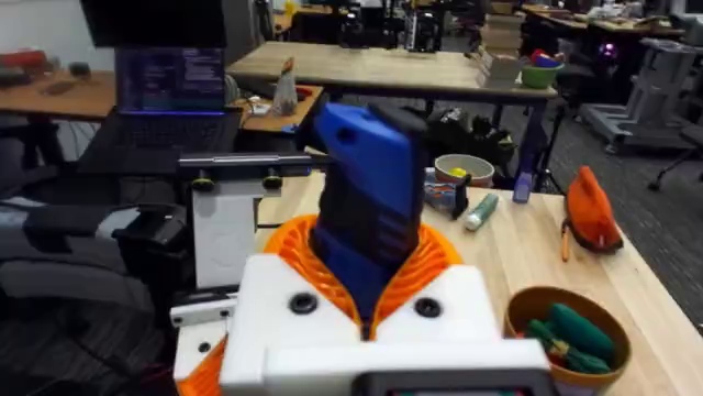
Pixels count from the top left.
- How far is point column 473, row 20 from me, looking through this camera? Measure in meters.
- Roughly 5.68 m
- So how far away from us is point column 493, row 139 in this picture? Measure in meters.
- Roughly 2.67 m
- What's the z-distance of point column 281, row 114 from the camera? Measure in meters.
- Roughly 1.63 m
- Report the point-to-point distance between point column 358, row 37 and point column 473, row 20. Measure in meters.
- Roughly 3.48 m
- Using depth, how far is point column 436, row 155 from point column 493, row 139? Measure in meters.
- Roughly 0.39 m
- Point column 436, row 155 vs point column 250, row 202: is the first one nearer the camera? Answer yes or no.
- No
